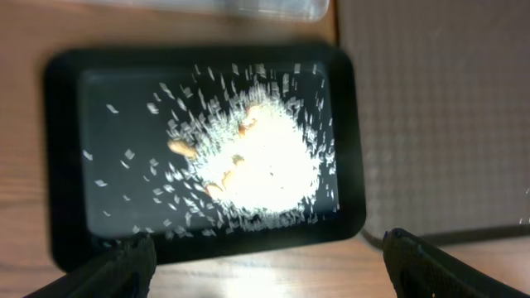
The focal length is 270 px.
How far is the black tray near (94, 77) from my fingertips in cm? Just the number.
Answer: 24.9
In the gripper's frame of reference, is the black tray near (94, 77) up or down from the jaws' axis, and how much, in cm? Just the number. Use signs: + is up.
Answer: 2.2
